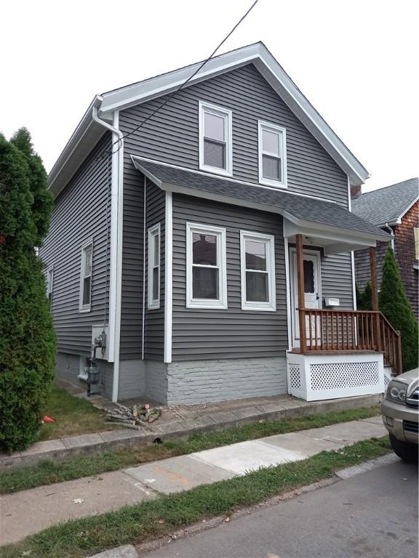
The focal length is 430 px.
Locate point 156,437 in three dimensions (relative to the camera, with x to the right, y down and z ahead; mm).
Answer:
(-748, 2214, 5969)

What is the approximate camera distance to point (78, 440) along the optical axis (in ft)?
18.1

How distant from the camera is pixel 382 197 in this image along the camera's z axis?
18.0 meters

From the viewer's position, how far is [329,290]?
34.7 ft

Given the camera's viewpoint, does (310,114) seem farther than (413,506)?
Yes

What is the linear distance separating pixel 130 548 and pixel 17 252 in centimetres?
363

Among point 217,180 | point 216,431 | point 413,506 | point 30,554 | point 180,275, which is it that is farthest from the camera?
point 217,180

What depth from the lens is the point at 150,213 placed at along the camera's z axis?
845 centimetres

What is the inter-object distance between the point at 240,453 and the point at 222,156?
6699 mm

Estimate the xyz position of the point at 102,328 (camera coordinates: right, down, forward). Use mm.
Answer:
(-2149, 1005, 8602)

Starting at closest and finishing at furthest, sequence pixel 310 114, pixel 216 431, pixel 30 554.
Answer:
pixel 30 554
pixel 216 431
pixel 310 114

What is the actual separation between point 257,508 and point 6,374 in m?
3.16

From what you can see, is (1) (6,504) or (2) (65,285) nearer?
(1) (6,504)

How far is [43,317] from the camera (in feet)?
17.7

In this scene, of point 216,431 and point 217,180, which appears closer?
point 216,431

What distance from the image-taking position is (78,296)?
10836mm

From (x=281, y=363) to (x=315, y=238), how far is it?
2.87m

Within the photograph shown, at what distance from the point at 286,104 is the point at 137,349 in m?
7.34

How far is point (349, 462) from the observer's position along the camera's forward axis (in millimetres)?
5121

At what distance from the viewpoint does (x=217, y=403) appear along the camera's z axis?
7.71m

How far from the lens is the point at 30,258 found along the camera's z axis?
5.47m

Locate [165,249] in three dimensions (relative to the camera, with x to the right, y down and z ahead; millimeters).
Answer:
(-790, -529, 7652)

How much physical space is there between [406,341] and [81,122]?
9940 millimetres
